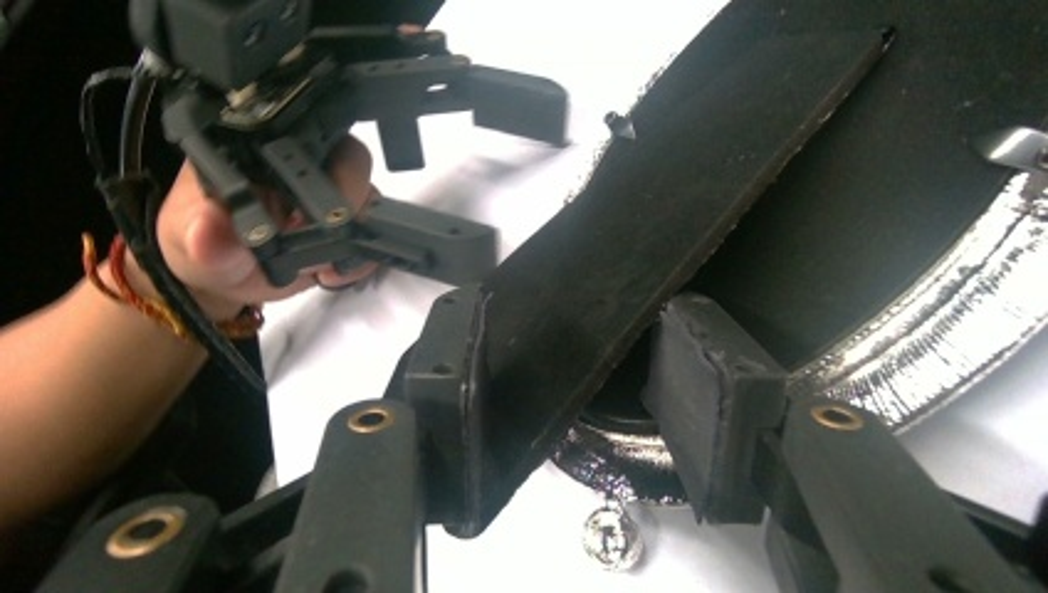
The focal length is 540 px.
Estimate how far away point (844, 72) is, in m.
0.095
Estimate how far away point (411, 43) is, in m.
0.224
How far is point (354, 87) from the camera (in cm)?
21.0
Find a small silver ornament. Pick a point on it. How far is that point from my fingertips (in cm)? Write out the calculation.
Where the fingertips would meet: at (565, 327), depth ≈ 11.2 cm
Small silver ornament: at (614, 542), depth ≈ 11.6 cm
Ahead = object depth − fingertip depth = 11.6 − 11.2 = 0.4 cm
Right of the fingertips ≈ 1.1 cm
Down from the fingertips ≈ 4.7 cm
Distance = √(ahead² + right² + down²) = √(0.4² + 1.1² + 4.7²) = 4.8 cm
